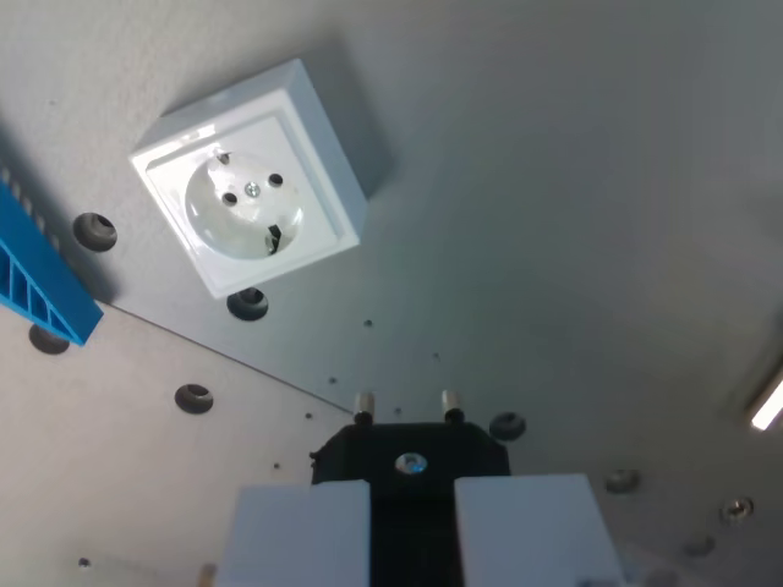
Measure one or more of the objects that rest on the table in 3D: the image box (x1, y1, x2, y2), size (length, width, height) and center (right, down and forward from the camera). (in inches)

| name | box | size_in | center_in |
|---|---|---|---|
| white power socket | [131, 60, 367, 298] | [2.4, 2.4, 2.1] | [-1.9, -1.8, 11.1] |

